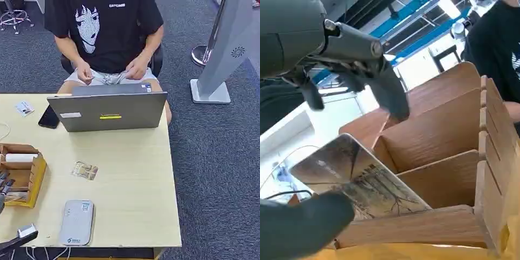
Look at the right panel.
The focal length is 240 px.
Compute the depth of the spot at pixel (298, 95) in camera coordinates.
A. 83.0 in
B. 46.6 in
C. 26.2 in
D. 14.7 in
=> C
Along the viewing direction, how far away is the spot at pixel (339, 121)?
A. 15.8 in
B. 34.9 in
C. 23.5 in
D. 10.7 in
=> C
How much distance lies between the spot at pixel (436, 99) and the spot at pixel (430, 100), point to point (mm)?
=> 5 mm
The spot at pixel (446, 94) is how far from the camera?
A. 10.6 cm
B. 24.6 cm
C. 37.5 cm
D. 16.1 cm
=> B
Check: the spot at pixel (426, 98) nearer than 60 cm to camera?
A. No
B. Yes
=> B
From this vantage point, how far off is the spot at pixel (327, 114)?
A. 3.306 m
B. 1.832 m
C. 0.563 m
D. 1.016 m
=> C
